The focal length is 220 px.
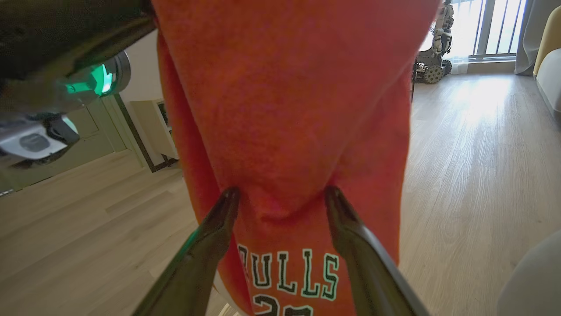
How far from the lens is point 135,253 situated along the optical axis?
864 mm

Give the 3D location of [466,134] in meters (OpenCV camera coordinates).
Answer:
(1.124, -0.139, 1.292)

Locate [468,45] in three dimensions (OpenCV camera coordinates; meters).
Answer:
(2.418, -1.434, 2.705)

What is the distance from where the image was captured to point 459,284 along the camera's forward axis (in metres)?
0.562

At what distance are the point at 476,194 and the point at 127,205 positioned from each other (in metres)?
1.687

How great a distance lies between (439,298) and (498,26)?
11.443ft

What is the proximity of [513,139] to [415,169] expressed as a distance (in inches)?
25.67

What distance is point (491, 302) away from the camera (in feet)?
1.668

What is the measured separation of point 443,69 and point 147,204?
3.321 metres

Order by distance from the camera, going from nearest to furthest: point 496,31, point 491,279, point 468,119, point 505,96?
point 491,279, point 468,119, point 505,96, point 496,31

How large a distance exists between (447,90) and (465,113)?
797 millimetres

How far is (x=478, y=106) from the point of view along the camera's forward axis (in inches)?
64.67

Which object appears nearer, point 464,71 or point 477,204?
point 477,204

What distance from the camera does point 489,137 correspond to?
3.995 feet

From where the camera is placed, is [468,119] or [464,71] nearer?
[468,119]

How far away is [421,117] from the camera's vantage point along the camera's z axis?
1640 millimetres

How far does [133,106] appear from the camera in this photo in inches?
59.33

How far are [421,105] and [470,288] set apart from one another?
169.6 centimetres

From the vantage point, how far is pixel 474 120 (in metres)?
1.443

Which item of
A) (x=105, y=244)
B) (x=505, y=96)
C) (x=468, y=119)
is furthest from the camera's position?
(x=505, y=96)

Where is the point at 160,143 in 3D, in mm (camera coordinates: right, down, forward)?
(-844, -100, 1532)

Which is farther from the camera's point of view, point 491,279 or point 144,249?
point 144,249

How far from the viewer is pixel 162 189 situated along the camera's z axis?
4.321ft
